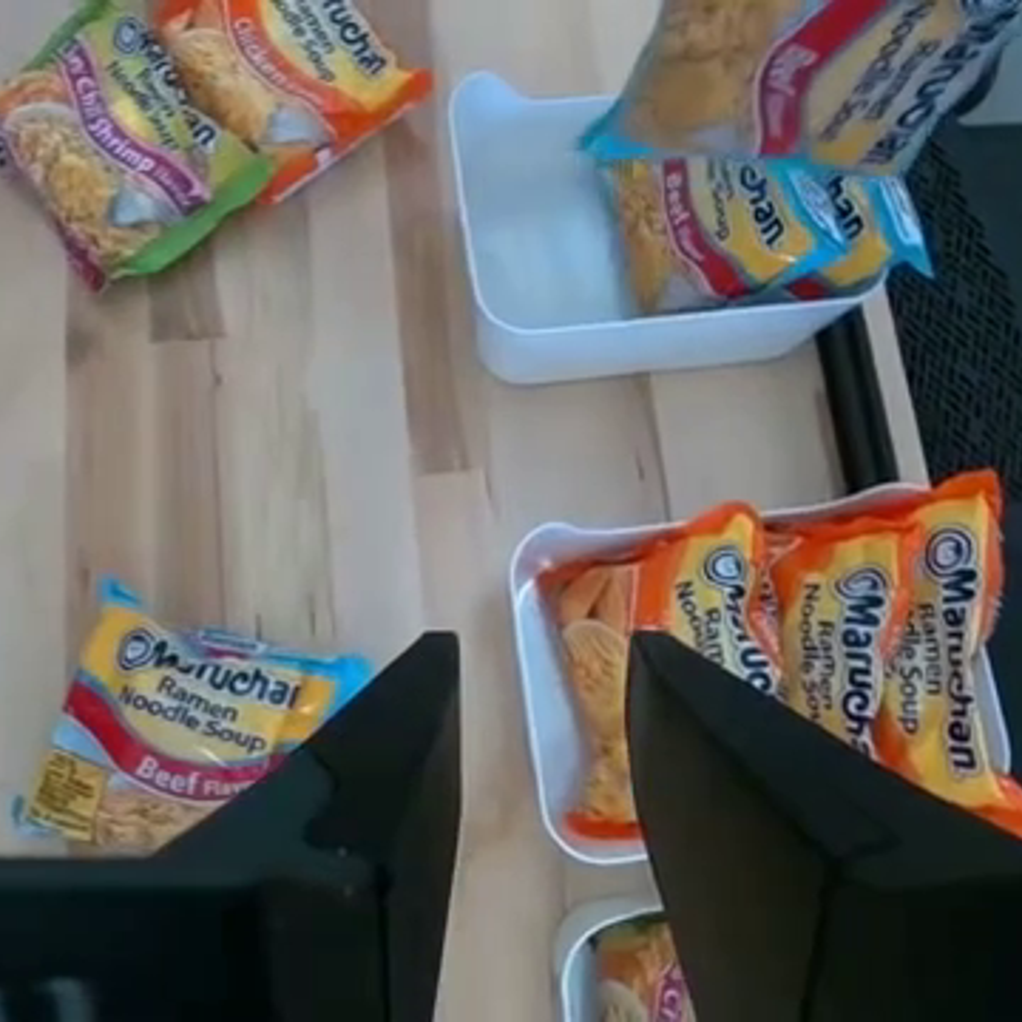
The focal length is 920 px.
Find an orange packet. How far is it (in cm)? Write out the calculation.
Location: (841, 577)
Endpoints: (781, 621), (896, 640)
Apparent size = sqrt((896 - 781)^2 + (640 - 621)^2) = 117 px
Actual size ≈ 4.5 cm
Distance = focal length * actual size / apparent size = 920 * 4.5 / 117 = 35.4 cm
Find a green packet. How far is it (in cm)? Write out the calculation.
Location: (137, 171)
Endpoints: (37, 202), (183, 89)
Apparent size = sqrt((183 - 37)^2 + (202 - 89)^2) = 185 px
Actual size ≈ 9.6 cm
Distance = focal length * actual size / apparent size = 920 * 9.6 / 185 = 47.7 cm
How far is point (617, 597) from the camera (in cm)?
41.1
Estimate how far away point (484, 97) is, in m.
0.442
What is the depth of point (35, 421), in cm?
47.0
